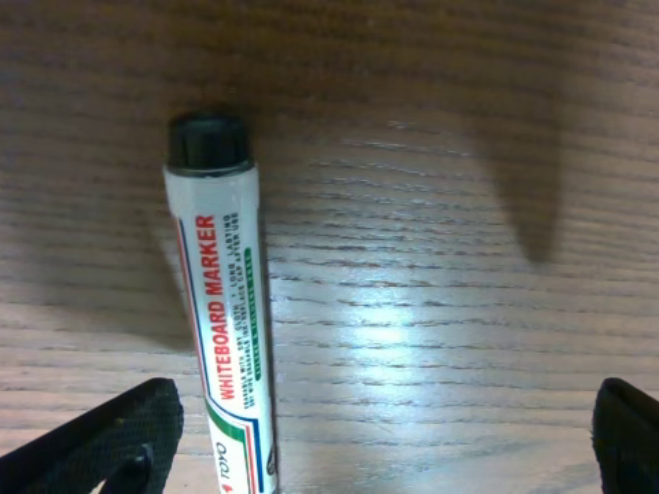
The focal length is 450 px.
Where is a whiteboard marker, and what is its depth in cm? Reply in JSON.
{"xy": [212, 173], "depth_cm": 7.5}
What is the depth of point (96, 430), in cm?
7.4
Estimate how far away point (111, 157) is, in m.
0.084
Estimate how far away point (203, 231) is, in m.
0.079
